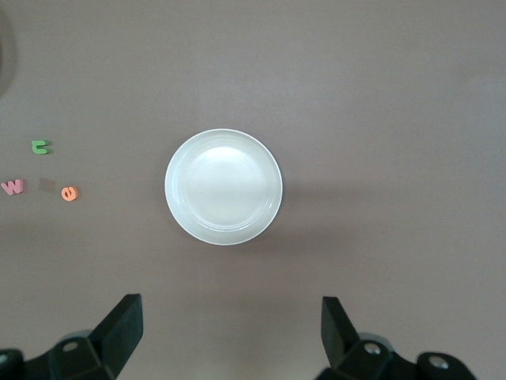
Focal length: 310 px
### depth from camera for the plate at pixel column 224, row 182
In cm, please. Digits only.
53.2

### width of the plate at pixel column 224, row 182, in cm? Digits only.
19.7

